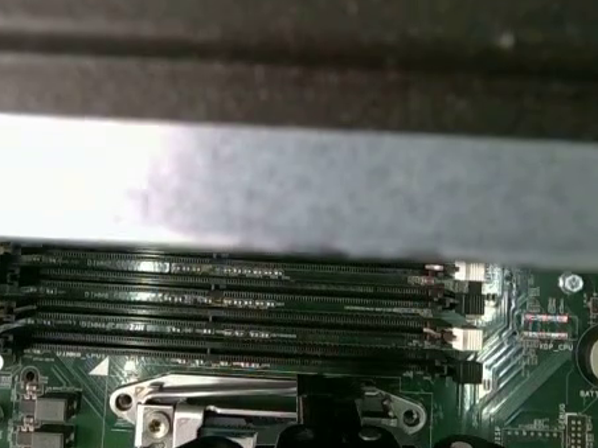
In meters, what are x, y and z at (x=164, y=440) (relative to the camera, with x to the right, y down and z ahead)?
(-0.043, 0.069, 0.169)

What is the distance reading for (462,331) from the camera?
0.522 feet

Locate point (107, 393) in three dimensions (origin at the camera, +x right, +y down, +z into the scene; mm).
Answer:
(-63, 56, 174)

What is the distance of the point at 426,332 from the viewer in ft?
0.565

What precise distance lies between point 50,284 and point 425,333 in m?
0.124

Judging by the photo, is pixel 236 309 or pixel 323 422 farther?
pixel 236 309

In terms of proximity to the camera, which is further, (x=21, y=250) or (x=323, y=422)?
(x=21, y=250)

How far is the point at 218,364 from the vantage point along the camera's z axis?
174 mm

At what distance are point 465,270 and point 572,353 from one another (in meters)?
0.052

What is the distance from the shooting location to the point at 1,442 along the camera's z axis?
173 mm

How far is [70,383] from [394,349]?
0.352ft

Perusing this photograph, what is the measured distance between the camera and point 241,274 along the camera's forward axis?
0.571 ft

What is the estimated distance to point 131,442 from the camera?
0.569 feet

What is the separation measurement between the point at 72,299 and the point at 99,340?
16mm

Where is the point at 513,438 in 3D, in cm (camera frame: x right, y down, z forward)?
(7.1, 7.1, 17.5)

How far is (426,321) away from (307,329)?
39 mm

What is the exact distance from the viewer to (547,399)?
17.6cm

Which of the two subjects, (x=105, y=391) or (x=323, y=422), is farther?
(x=105, y=391)

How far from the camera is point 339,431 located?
0.386ft

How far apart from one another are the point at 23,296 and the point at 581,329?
184mm

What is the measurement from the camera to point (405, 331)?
173 millimetres
